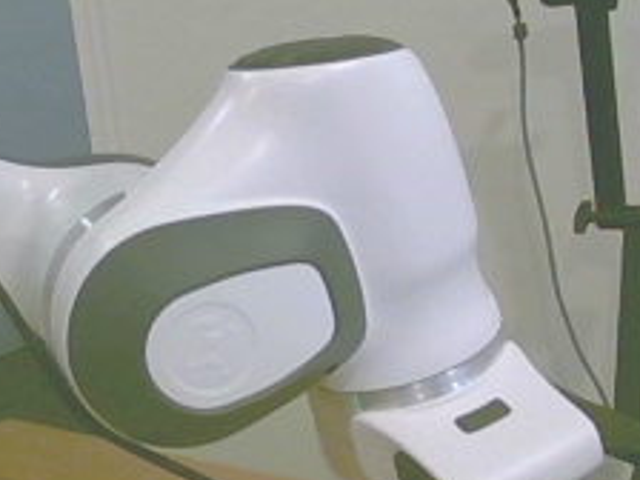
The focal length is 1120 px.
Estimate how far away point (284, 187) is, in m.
0.403
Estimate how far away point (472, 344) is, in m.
0.435
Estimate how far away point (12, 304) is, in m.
0.503
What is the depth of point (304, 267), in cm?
39.4
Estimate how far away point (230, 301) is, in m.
0.389
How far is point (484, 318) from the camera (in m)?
0.441
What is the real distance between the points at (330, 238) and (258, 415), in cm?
7.0
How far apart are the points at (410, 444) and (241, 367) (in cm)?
7.9
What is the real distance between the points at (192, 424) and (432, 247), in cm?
11.2
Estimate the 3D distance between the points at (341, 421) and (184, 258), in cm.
11.3
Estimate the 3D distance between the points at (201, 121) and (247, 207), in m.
0.045
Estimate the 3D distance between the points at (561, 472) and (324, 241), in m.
0.120
